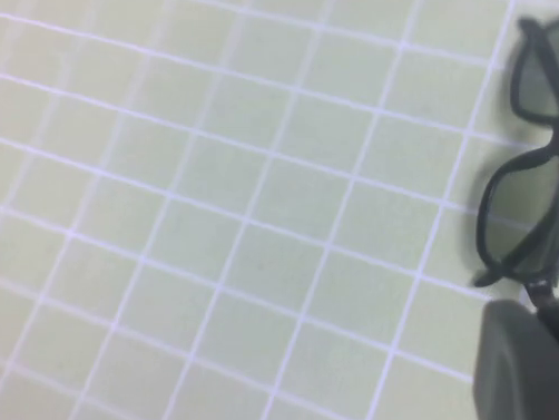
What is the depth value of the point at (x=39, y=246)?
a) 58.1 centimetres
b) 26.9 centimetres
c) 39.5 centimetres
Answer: c) 39.5 centimetres
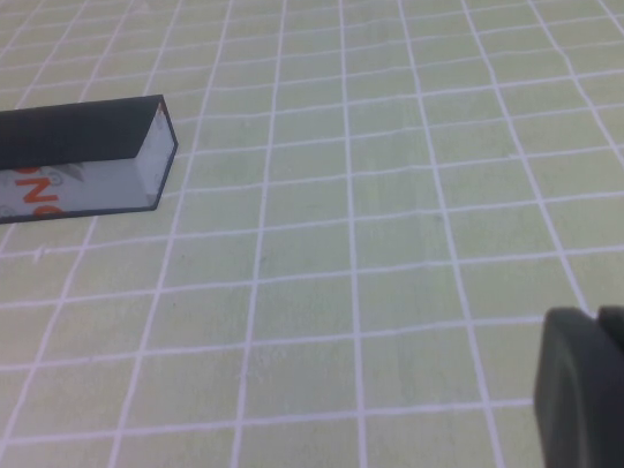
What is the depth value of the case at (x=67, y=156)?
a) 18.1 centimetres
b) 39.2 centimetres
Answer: b) 39.2 centimetres
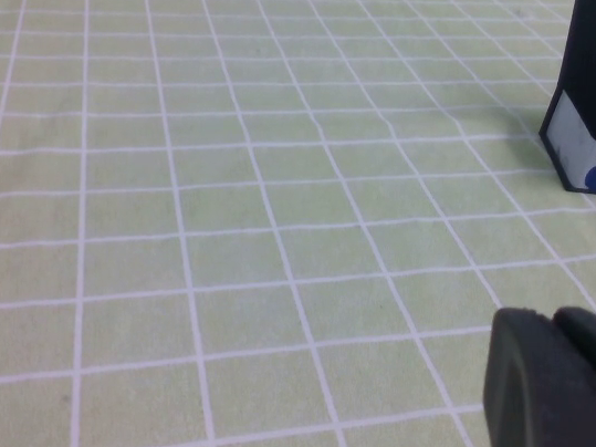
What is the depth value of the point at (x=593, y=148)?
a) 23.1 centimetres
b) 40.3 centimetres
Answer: b) 40.3 centimetres
